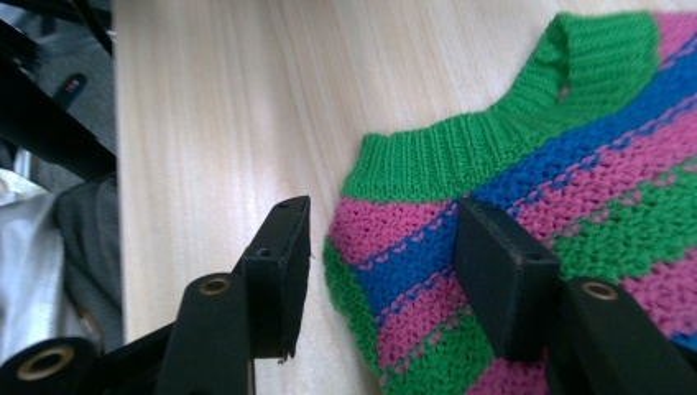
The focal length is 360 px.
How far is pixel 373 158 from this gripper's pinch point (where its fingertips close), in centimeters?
1.9

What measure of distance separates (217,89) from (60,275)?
0.18 m

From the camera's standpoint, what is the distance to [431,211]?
99 millimetres

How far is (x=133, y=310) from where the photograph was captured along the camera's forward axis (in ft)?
0.44

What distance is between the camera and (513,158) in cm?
9.5

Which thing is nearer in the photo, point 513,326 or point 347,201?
point 513,326

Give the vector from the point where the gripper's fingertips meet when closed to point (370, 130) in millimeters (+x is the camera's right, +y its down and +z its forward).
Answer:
(0, -32, 26)

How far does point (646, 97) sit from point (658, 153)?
0.02 metres

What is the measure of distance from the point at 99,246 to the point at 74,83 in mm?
1063

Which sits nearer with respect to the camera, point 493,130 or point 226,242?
point 493,130

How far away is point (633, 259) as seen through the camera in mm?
75

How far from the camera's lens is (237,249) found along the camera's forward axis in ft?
0.44

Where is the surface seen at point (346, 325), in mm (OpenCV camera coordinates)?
(-1, 43, 120)

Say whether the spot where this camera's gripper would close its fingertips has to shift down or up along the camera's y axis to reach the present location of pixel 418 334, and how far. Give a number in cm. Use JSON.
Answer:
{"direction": "down", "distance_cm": 2.8}

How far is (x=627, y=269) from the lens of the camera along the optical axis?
75 millimetres

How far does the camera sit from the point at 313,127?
0.14 m

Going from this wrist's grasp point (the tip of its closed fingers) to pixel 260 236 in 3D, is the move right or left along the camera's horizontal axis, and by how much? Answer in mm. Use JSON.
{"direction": "left", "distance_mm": 27}

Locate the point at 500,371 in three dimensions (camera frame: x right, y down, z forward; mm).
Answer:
(34, 38, 78)

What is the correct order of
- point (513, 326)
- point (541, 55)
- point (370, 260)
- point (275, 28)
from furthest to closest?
point (275, 28) → point (541, 55) → point (370, 260) → point (513, 326)

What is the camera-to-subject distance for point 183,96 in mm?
158

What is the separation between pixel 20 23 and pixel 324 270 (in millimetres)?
1486

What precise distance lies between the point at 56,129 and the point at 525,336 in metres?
0.45

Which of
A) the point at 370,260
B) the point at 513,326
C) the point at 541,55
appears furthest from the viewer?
the point at 541,55

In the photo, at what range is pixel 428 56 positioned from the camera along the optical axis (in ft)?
0.47

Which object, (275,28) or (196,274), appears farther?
(275,28)

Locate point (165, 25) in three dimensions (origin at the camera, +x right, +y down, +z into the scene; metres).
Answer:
(-0.089, -0.083, 0.172)
